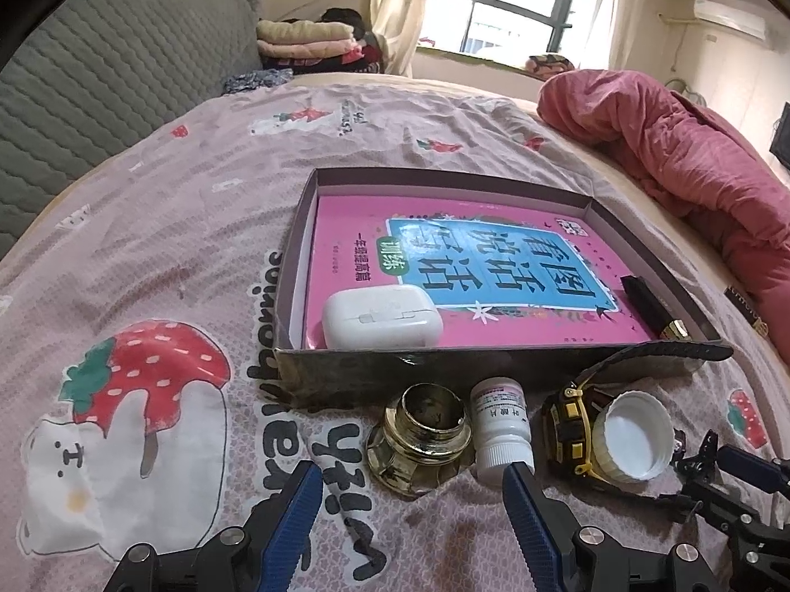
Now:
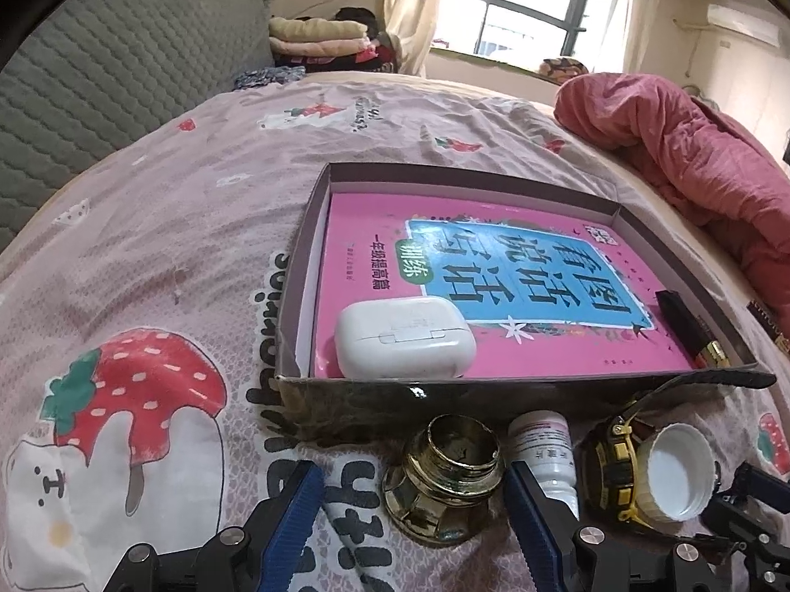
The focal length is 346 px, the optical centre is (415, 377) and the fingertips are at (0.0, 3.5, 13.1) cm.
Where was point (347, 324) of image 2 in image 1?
[332, 309]
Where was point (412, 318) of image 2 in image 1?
[388, 302]
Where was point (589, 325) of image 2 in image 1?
[552, 308]
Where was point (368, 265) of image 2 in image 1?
[351, 260]
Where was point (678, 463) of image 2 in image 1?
[638, 429]
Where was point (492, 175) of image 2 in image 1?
[469, 175]
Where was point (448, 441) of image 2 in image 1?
[424, 407]
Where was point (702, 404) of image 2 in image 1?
[667, 379]
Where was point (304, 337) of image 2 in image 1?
[296, 320]
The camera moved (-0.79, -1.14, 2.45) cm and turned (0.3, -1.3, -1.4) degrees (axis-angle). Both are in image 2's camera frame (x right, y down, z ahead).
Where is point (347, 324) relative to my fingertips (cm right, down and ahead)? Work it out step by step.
Same point in image 1: (332, 309)
Lens distortion: too large to triangulate
Depth by eye ≈ 13.8 cm
Right of the camera = (x - centre x) × depth / focal length = (347 - 415) × 13.8 / 346 = -2.7 cm
Down from the camera = (y - centre y) × depth / focal length = (324 - 377) × 13.8 / 346 = -2.1 cm
From the fingertips = (right, down, depth) - fingertips = (-2.7, -2.1, 13.8) - (0.0, 3.5, 13.1) = (-2.7, -5.6, 0.7) cm
Is that point where the fingertips would close? no
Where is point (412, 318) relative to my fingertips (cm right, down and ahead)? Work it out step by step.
Same point in image 1: (388, 302)
Lens distortion: small
With the camera's turn undone = (388, 302) rotated by (-0.3, 1.3, 1.4) degrees = (398, 303)
Disparity in y = 303 - 318 = -15 px
Pixels from centre = 303 - 377 = -74 px
Depth = (focal length × move down - pixels from centre × move ahead) / disparity = (346 × (-1.14) - (-74) × 2.45) / (-15) = (-394.44 - (-181.3)) / (-15) = -213.14 / (-15) = 14.2 cm
Right of the camera = (x - centre x) × depth / focal length = (412 - 415) × 14.2 / 346 = -0.1 cm
Down from the camera = (y - centre y) × depth / focal length = (318 - 377) × 14.2 / 346 = -2.4 cm
From the fingertips = (right, down, depth) - fingertips = (-0.1, -2.4, 14.2) - (0.0, 3.5, 13.1) = (-0.1, -5.9, 1.1) cm
Is that point where the fingertips would close? no
